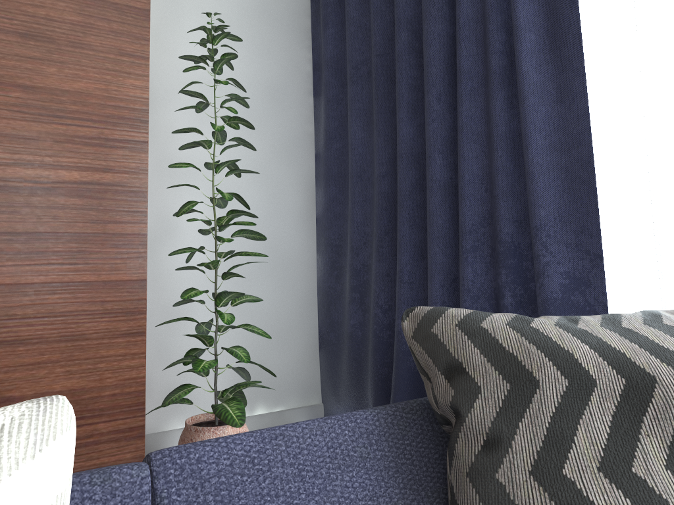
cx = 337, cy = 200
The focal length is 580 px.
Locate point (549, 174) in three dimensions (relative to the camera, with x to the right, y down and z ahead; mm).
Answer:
(694, -85, 1900)

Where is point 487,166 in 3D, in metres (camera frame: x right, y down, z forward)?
(0.55, -0.12, 2.14)

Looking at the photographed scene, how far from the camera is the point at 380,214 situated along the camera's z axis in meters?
2.60

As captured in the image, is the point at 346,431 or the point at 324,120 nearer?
the point at 346,431

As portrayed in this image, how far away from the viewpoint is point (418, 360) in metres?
0.89

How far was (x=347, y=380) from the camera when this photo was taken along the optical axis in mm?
2795

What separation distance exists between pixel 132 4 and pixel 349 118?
1.37m

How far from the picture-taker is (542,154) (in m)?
1.91

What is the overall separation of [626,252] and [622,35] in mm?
677

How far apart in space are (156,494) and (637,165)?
1638 mm

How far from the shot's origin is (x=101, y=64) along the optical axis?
1.56 m

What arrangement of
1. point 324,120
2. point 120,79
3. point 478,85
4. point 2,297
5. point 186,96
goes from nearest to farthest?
point 2,297
point 120,79
point 478,85
point 186,96
point 324,120

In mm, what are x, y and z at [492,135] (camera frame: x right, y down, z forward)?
(557, -236, 2090)

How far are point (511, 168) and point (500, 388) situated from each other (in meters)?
1.38

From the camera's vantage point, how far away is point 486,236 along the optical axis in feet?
6.98

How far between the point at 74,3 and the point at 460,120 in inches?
52.9

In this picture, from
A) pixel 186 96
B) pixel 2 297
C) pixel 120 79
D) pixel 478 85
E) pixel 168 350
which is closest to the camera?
pixel 2 297

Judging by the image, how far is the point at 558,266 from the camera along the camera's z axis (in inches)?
73.0

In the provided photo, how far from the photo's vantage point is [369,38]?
280cm

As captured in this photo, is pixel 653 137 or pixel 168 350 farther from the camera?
pixel 168 350

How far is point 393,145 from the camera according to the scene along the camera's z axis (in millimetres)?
2617

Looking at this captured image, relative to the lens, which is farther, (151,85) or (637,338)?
(151,85)

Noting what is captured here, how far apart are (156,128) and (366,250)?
1.13 meters
